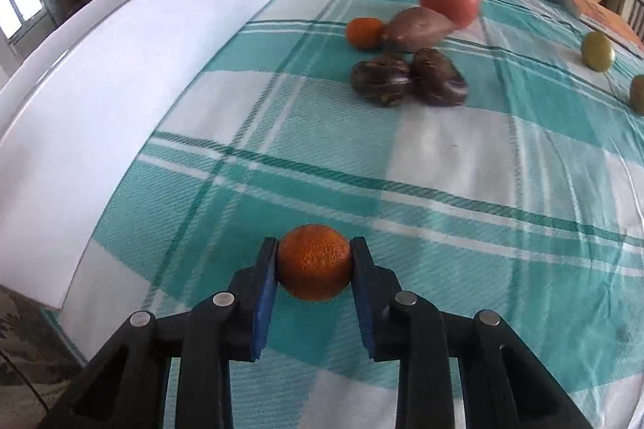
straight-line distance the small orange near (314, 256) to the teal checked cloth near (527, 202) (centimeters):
12.5
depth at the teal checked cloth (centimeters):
12.5
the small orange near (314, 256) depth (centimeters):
9.8
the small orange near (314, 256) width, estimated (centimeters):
2.8
